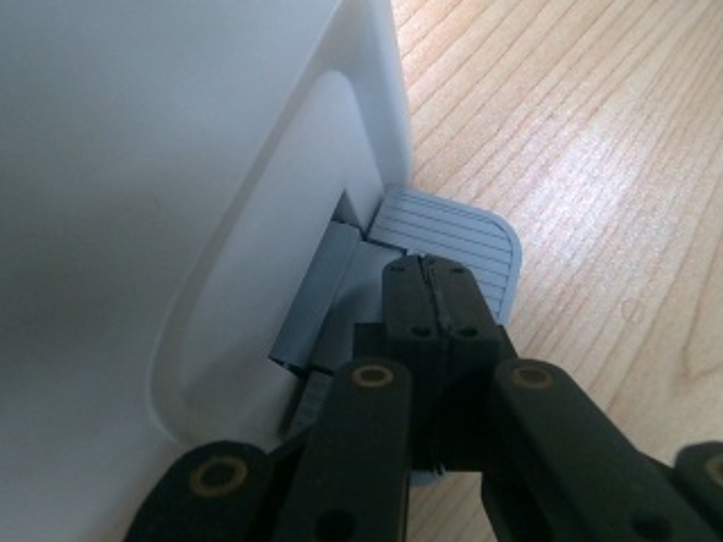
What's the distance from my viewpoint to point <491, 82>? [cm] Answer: 15.1cm
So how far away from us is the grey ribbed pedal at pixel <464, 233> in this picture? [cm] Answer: 11.0cm
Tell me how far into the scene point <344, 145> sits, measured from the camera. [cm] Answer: 9.8cm
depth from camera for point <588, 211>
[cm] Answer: 12.7cm
